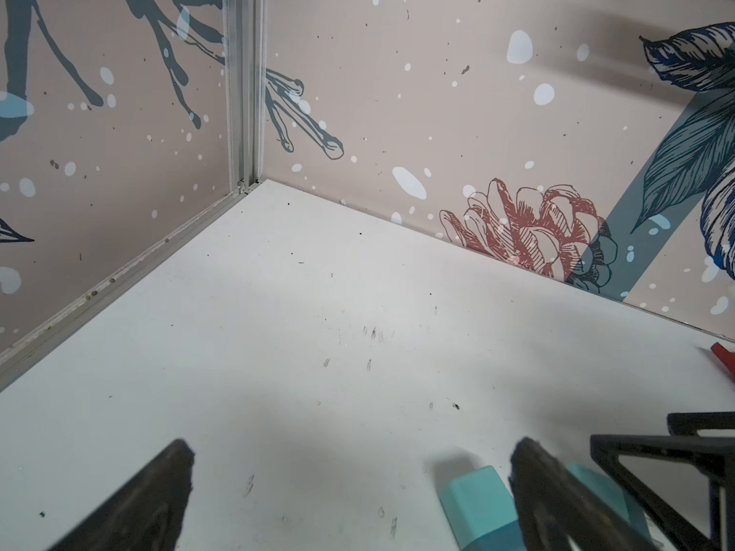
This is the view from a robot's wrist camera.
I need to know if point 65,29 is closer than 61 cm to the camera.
yes
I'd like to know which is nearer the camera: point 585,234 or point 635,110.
point 635,110
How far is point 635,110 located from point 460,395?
38.9 cm
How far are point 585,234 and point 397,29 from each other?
37.8 cm
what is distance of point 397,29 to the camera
41.2 cm
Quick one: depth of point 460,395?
30.6 cm
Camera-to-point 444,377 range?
31.8 cm
